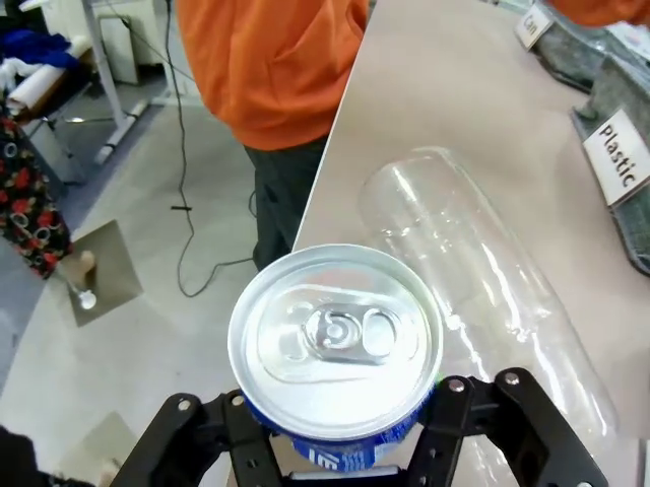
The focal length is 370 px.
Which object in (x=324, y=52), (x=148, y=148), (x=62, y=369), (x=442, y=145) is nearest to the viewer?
(x=442, y=145)

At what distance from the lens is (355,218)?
0.901ft

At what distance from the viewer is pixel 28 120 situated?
3.376ft

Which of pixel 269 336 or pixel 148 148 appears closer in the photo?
pixel 269 336

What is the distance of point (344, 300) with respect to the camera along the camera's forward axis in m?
0.097

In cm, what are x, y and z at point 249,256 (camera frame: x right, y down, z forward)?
(-26.1, 2.2, 124.4)

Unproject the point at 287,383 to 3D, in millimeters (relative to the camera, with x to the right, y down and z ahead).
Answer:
(-9, 33, 86)

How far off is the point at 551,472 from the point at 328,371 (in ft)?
0.199

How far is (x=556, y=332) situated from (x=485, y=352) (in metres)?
0.064

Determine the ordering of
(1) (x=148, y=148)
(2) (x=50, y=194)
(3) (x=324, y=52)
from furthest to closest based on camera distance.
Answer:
(1) (x=148, y=148), (2) (x=50, y=194), (3) (x=324, y=52)

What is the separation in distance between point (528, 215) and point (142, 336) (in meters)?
1.120

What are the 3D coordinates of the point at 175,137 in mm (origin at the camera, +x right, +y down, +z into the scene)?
(-714, -533, 1596)

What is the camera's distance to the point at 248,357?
0.089 meters

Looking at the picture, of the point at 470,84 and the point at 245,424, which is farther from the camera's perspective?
the point at 470,84

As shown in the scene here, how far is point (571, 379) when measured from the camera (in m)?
0.205

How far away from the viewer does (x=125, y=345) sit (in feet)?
3.380

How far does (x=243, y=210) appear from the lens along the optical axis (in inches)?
53.53

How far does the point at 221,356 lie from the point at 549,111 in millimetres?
1012

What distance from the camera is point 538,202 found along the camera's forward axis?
11.85 inches

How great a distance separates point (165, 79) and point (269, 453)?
2.268 meters

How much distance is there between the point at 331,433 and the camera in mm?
79

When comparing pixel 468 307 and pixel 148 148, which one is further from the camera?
pixel 148 148

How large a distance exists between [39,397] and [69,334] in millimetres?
258
